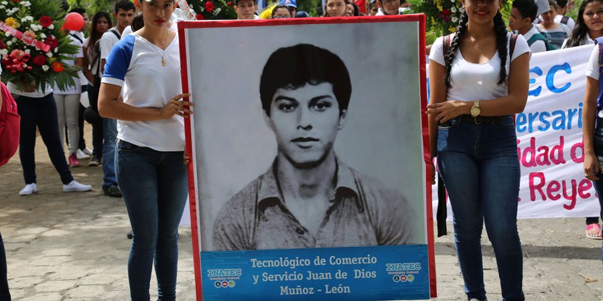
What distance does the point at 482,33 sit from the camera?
14.3ft

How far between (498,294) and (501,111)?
5.02 ft

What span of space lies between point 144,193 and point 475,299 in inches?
77.5

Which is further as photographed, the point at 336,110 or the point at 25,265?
the point at 25,265

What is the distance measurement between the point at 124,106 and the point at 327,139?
3.46ft

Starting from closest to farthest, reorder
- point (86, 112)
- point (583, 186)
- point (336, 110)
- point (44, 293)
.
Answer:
point (336, 110)
point (44, 293)
point (583, 186)
point (86, 112)

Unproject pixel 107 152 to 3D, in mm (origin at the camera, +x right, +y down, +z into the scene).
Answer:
(-2233, 27, 9273)

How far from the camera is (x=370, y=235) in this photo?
4.21 meters

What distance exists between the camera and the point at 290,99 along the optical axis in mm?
4137

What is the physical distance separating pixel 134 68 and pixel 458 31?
69.2 inches

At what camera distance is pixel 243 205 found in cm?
421

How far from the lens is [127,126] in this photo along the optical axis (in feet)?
14.1

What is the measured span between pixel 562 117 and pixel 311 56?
356 centimetres

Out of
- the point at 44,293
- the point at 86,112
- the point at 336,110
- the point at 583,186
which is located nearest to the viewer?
the point at 336,110

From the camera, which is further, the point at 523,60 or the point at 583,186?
the point at 583,186

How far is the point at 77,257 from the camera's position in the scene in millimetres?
6496

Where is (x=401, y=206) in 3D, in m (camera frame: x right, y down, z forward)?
(0.52, 0.29, 4.20)

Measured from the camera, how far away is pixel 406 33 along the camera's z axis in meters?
4.03

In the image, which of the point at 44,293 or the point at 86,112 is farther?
the point at 86,112

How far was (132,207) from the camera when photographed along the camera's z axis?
14.1 ft

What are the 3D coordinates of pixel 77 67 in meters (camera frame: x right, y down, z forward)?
(-2.64, -0.98, 9.48)

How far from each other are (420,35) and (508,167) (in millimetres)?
869

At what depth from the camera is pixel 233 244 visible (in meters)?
4.24
